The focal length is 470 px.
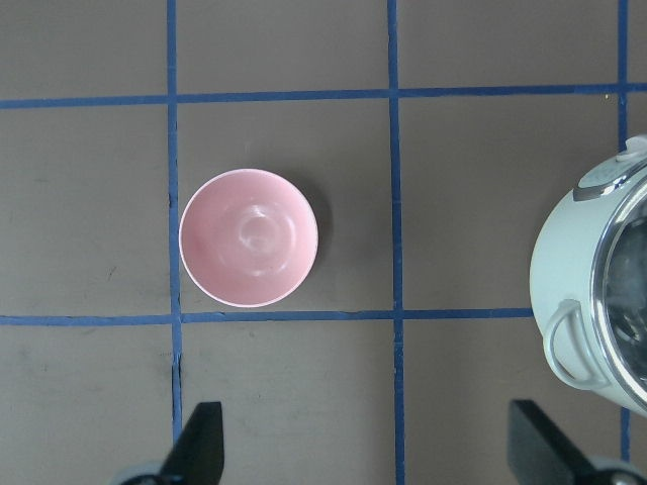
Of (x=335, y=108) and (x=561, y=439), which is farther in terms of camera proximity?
(x=335, y=108)

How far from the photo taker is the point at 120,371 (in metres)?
0.51

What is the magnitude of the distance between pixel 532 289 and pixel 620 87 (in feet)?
0.77

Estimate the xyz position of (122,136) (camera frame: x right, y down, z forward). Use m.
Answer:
(-0.222, -0.114, 0.506)

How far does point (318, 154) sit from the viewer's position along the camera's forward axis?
50.1cm

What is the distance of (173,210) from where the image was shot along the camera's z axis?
0.51 meters

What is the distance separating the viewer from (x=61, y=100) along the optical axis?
50.8 centimetres

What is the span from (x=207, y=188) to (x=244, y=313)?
0.14 meters

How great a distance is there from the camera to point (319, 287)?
50.1 cm

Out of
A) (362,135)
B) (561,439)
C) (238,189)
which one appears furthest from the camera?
(362,135)

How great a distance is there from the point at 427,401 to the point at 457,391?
0.111 ft

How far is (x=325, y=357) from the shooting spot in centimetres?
50.1

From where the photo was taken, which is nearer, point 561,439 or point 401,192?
point 561,439

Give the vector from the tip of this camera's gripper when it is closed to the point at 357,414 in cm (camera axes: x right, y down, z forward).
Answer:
(2.0, 12.7, 34.0)

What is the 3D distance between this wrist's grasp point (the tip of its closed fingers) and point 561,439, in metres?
0.06

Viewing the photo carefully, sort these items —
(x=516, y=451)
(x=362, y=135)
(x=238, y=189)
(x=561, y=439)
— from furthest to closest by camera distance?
(x=362, y=135) → (x=238, y=189) → (x=516, y=451) → (x=561, y=439)

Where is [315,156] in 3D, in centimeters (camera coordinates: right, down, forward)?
(-1.3, -9.2, 50.1)

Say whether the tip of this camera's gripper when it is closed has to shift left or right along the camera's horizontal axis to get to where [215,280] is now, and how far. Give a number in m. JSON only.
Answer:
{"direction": "left", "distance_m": 0.123}

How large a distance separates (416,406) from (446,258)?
162 millimetres

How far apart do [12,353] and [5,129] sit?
0.24 metres

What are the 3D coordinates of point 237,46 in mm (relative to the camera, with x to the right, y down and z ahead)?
(-98, -210, 503)

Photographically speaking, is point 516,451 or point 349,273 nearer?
point 516,451

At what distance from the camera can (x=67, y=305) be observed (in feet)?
1.67

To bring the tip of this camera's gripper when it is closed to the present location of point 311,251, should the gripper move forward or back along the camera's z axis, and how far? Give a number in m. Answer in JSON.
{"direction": "forward", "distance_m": 0.292}

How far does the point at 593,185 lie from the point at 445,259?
0.16 m

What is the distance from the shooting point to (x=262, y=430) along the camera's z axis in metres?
0.50

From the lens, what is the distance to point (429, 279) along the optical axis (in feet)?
1.64
